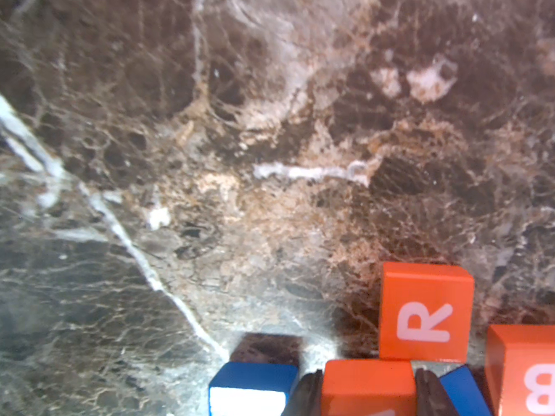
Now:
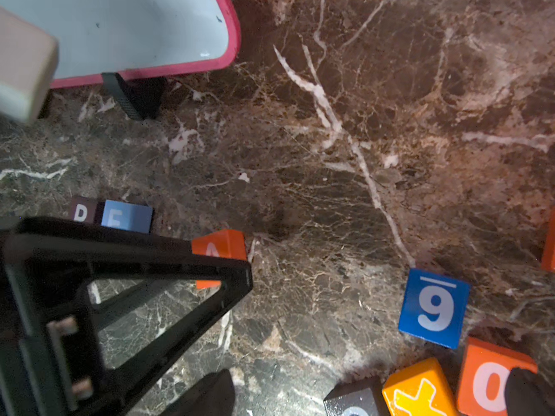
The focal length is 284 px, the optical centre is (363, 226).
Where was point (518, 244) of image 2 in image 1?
[349, 311]
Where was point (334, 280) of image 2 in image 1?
[124, 395]
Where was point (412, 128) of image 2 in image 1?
[178, 163]
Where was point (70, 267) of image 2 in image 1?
moved
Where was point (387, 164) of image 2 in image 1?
[155, 224]
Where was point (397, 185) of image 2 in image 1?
[179, 253]
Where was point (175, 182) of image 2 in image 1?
out of view
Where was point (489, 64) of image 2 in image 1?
[271, 50]
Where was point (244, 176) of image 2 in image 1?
out of view
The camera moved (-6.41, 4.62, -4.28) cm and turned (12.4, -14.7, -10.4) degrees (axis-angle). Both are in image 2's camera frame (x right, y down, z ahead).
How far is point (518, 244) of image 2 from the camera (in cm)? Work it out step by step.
In image 1: (349, 311)
Lens distortion: small, but non-square pixels can throw off triangulation
Depth ≈ 14.3 cm
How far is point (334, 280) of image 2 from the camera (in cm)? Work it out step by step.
In image 1: (124, 395)
Lens distortion: small, but non-square pixels can throw off triangulation
Depth ≈ 16.9 cm
